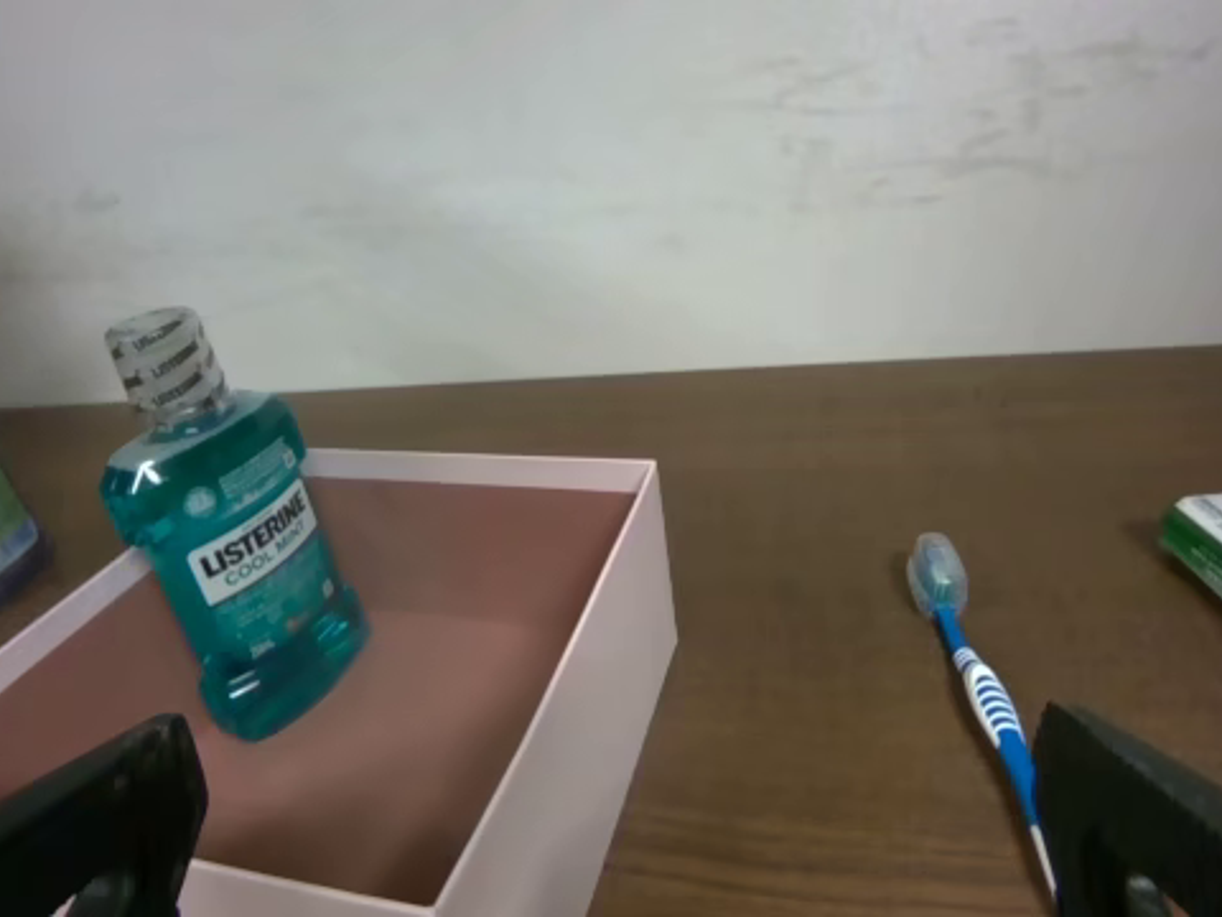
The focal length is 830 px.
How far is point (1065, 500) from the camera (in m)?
0.422
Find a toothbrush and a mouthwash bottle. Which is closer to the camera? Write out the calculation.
Toothbrush: at (935, 561), depth ≈ 35.8 cm
Mouthwash bottle: at (204, 495), depth ≈ 29.8 cm
Comparison: 29.8 < 35.8
Closer to the camera: mouthwash bottle
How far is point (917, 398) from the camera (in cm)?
54.4
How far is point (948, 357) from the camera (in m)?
0.592
